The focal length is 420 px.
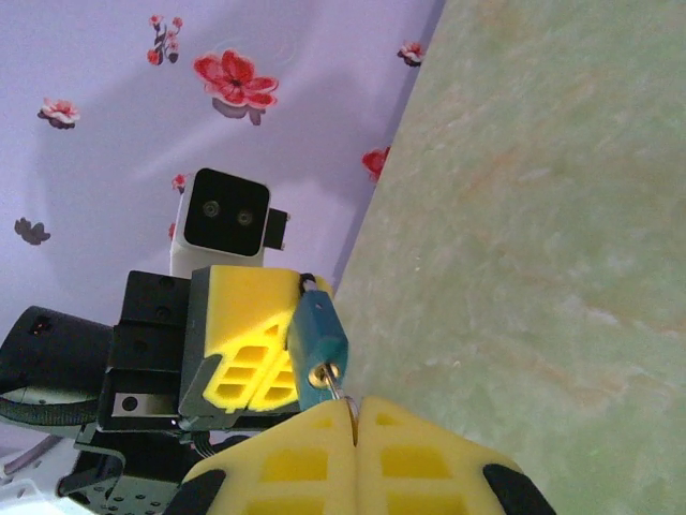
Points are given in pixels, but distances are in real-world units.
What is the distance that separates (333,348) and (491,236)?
10.07 inches

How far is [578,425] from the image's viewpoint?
0.220 m

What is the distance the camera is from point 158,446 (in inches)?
10.73

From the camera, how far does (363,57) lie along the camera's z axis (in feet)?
2.078

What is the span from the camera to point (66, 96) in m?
0.536

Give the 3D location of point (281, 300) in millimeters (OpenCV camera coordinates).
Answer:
(-21, 14, 138)

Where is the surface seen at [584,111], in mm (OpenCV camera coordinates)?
(162, -100, 281)

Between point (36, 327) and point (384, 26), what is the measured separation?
60.8cm

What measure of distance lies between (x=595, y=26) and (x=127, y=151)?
1.813ft

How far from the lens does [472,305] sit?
1.072ft

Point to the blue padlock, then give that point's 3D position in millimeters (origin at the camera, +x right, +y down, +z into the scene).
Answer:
[318, 335], at (-7, 20, 109)

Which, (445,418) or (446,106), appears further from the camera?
(446,106)

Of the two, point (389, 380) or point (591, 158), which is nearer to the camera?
point (591, 158)

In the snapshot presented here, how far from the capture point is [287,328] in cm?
14.0

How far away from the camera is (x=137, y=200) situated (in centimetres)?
58.6

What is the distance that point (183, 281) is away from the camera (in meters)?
0.197

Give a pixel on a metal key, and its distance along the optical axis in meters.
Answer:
(336, 383), 0.109 meters

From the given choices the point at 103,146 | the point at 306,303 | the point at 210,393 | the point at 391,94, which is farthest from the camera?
the point at 391,94

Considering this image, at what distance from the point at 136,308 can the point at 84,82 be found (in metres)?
0.501
